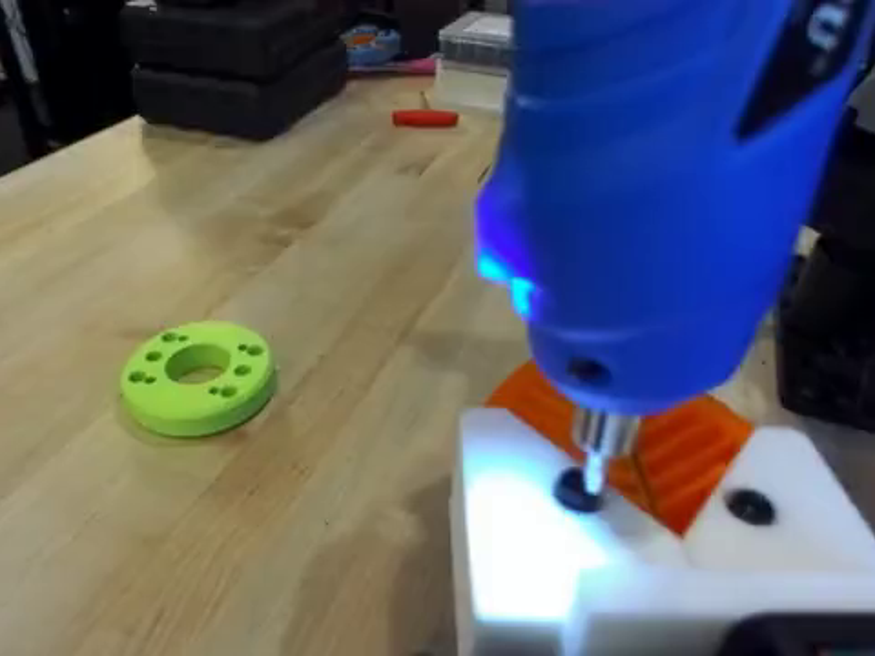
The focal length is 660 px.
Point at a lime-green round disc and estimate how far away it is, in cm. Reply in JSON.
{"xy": [197, 383], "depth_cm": 41.2}
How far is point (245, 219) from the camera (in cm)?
58.8
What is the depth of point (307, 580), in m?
0.312
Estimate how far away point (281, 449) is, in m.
0.377
